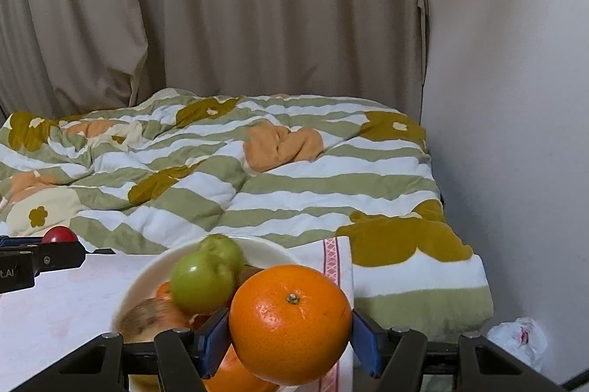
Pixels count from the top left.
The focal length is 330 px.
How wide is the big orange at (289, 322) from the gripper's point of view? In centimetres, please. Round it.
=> 5 centimetres.
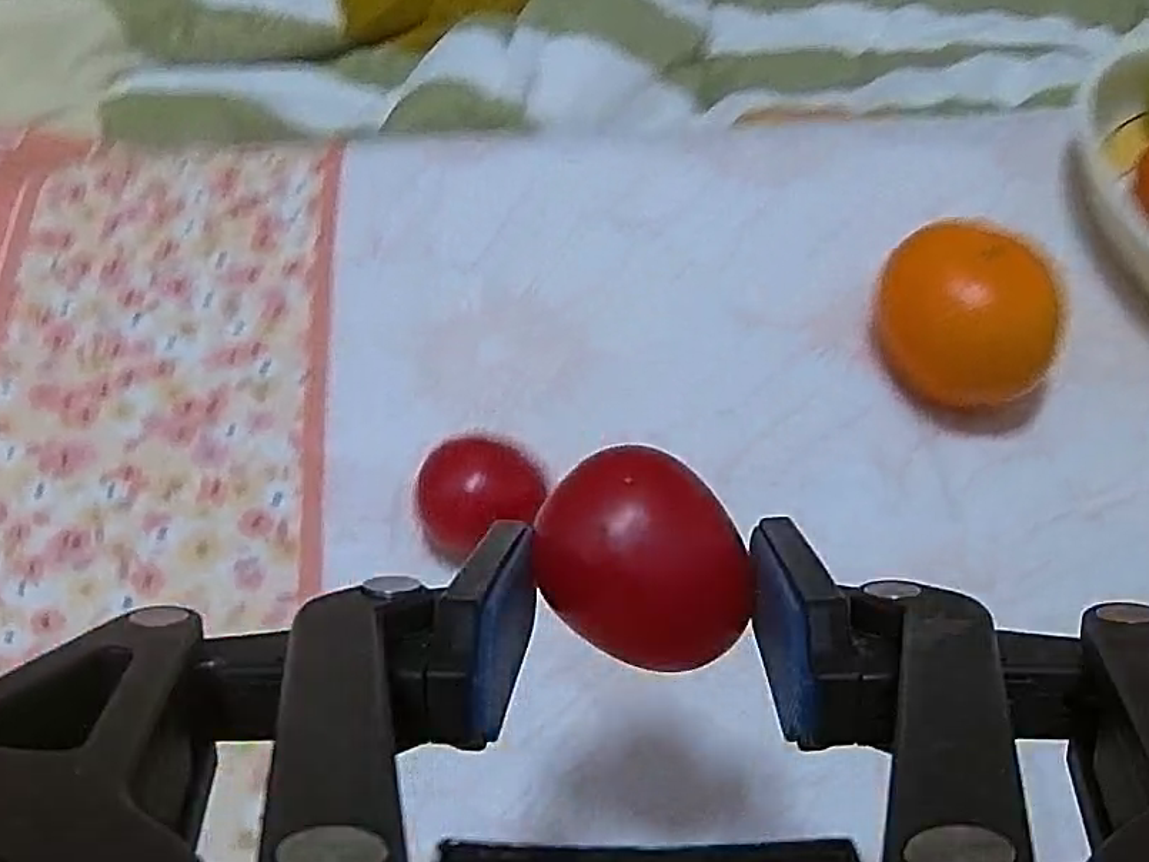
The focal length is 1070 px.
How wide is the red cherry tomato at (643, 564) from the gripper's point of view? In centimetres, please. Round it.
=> 3 centimetres.
